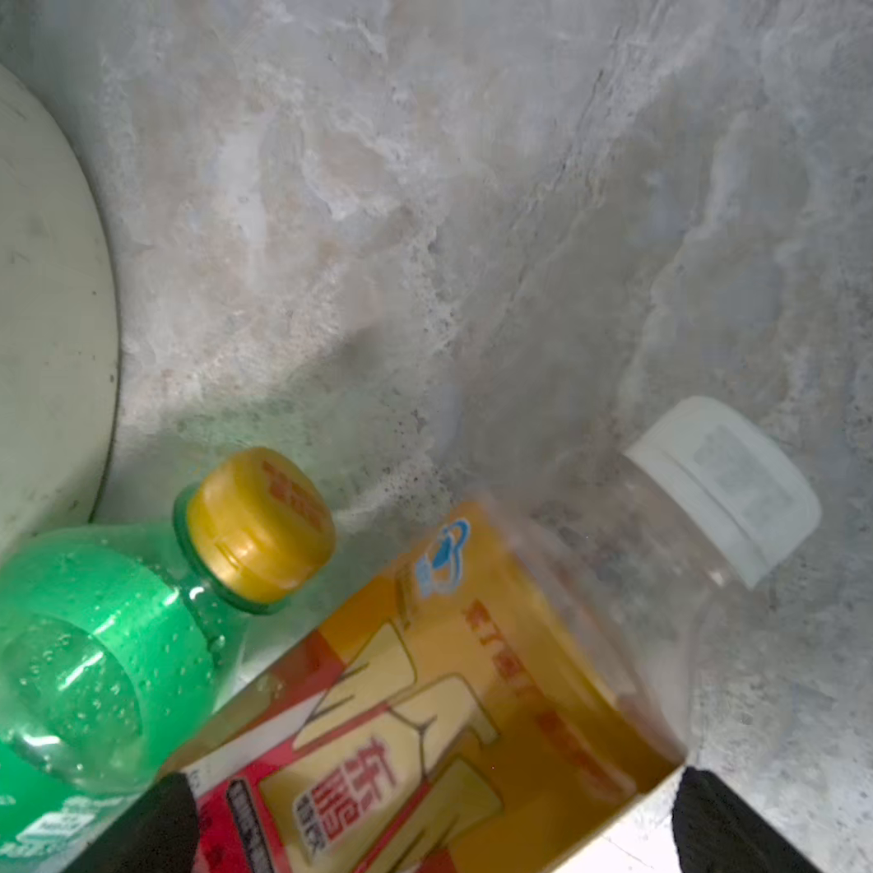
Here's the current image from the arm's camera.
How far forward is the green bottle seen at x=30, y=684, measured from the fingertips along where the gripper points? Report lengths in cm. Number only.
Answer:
1.9
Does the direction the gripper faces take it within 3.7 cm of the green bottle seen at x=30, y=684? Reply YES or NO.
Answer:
NO
